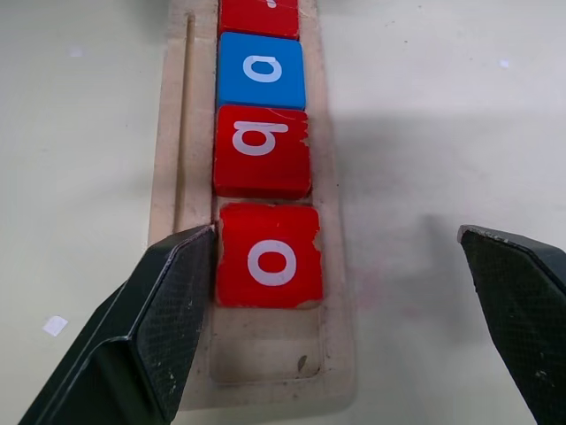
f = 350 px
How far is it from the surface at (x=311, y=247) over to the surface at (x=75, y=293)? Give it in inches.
About 2.7 in
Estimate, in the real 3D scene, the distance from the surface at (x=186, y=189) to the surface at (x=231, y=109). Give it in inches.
About 1.2 in
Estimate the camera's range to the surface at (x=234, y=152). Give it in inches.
About 4.4 in
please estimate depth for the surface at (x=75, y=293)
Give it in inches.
About 3.9 in
